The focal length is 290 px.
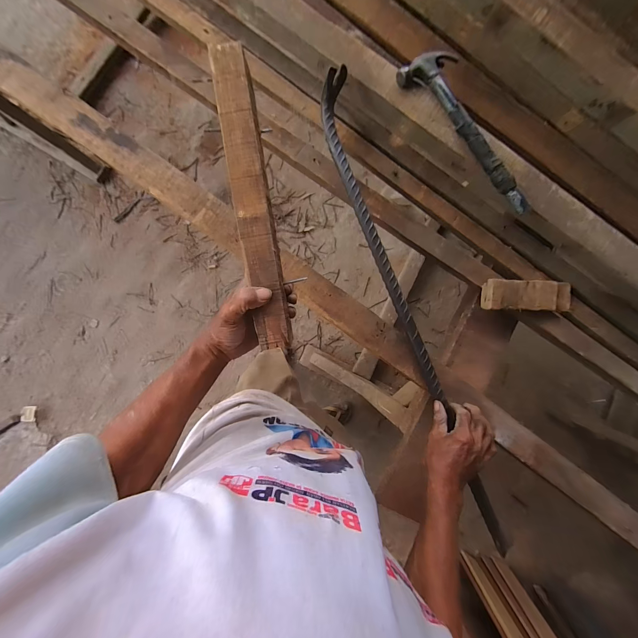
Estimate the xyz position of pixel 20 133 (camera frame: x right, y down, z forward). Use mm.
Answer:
(-1242, -772, 1189)

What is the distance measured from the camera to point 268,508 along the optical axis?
21.5 centimetres

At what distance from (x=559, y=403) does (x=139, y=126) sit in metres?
2.445

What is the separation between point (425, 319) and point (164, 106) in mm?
1540

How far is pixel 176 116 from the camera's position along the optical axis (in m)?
1.271

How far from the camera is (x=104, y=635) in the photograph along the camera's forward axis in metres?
0.127

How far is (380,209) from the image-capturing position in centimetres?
58.5

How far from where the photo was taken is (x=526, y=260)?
2.001ft

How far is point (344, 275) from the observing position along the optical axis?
4.516 feet

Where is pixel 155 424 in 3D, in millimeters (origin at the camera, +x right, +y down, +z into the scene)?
(-189, 122, 332)

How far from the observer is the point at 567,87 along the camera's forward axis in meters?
0.531

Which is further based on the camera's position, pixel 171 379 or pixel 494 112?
pixel 494 112

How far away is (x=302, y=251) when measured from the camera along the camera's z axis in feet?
4.434

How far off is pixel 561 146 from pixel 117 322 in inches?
62.72

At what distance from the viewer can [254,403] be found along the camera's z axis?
545 mm

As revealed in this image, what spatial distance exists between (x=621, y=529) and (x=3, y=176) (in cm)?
233.1

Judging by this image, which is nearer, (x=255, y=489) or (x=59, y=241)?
(x=255, y=489)

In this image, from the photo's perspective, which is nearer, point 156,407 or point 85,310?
point 156,407

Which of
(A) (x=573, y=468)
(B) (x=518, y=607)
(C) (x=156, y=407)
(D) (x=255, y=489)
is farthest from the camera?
(B) (x=518, y=607)

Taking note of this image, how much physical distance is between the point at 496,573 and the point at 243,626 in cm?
173.5

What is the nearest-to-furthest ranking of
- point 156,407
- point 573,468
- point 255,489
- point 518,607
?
1. point 255,489
2. point 156,407
3. point 573,468
4. point 518,607

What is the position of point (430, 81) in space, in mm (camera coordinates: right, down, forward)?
(202, -430, 517)

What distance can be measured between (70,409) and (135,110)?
133.8cm
